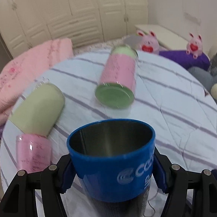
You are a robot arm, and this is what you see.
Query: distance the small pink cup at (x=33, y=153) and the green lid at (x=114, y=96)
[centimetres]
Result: roughly 15.1 centimetres
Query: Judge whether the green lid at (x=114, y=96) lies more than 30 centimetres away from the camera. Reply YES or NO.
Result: NO
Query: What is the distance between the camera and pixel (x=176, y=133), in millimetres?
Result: roughly 169 millimetres
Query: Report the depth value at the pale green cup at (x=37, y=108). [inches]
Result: roughly 6.6 inches
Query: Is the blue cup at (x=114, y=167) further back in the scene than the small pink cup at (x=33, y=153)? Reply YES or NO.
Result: NO
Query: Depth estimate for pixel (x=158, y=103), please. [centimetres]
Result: roughly 20.8 centimetres
